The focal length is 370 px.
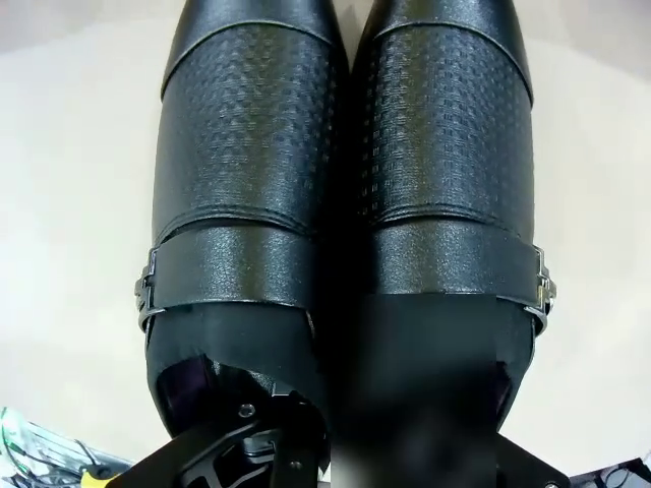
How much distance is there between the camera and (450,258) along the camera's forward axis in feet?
0.295

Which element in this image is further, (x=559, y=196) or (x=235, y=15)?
(x=559, y=196)

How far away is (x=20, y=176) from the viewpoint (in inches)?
7.06

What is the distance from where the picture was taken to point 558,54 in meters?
0.149

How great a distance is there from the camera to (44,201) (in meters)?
0.184

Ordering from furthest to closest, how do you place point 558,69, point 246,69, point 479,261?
1. point 558,69
2. point 246,69
3. point 479,261

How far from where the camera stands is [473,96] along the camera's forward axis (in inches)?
4.30

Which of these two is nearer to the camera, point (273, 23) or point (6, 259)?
point (273, 23)

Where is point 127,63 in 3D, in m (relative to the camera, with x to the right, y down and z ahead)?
(-0.106, -0.100, 0.160)

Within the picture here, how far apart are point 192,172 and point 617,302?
0.846 ft

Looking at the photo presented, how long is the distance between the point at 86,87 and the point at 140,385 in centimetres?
19.4

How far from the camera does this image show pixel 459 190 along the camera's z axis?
10.0 cm

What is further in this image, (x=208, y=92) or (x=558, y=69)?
(x=558, y=69)

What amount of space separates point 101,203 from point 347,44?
15.8cm

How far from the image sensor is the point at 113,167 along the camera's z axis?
0.177 metres

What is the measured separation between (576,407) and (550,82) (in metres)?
0.228

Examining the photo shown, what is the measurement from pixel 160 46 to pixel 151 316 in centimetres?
13.9

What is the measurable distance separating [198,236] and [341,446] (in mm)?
70

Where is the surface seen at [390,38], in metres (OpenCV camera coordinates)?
(0.021, -0.071, 0.108)

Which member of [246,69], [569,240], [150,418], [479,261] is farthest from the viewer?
[150,418]

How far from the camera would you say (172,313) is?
0.102 metres

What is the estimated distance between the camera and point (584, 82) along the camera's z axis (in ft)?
0.501

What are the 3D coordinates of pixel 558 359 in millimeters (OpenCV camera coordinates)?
(154, 72, 204)
